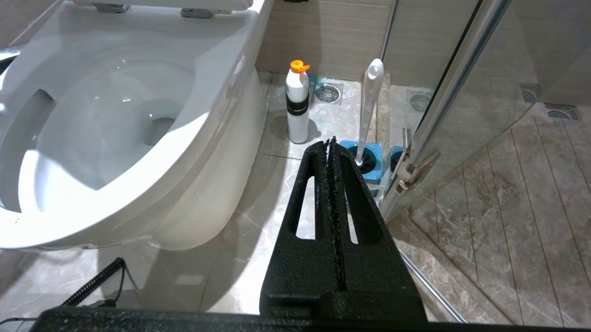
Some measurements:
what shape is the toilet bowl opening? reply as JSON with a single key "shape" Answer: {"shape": "oval"}
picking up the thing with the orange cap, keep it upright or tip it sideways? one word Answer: upright
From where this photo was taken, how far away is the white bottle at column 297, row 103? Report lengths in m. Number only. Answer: 0.699
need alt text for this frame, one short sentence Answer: A black gripper points at a bathroom floor with a toilet, a bottle and a brush beside a glass shower panel.
